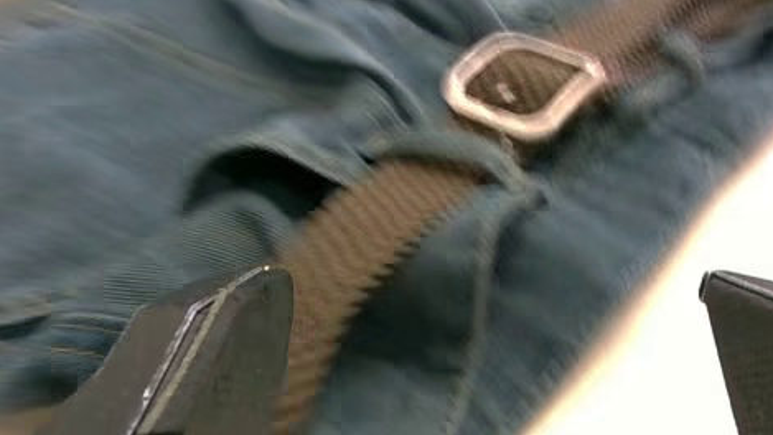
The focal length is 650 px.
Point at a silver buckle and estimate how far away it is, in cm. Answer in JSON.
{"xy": [536, 126], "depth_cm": 22.5}
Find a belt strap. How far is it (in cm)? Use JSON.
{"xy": [518, 88], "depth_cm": 23.9}
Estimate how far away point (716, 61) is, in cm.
27.2
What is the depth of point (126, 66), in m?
0.275
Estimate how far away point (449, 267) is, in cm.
16.8
